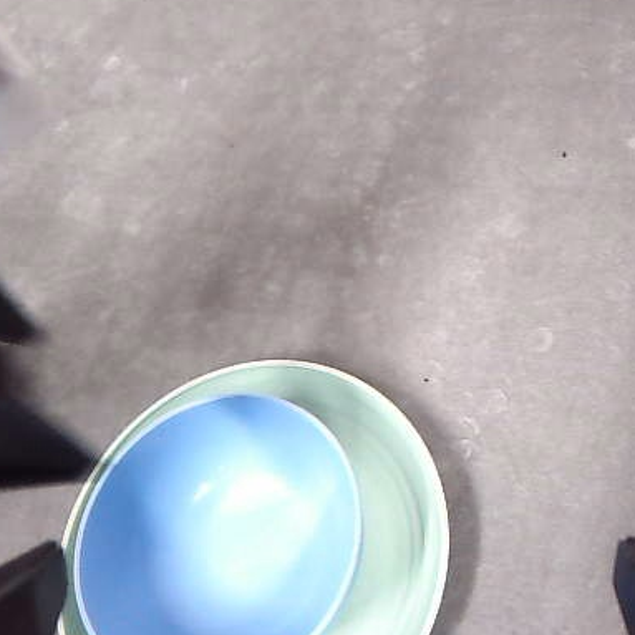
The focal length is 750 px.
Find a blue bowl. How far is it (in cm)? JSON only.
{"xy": [218, 544], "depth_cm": 39.5}
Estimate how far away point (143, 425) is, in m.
0.411
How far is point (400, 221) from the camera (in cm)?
46.1
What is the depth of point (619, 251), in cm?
41.1
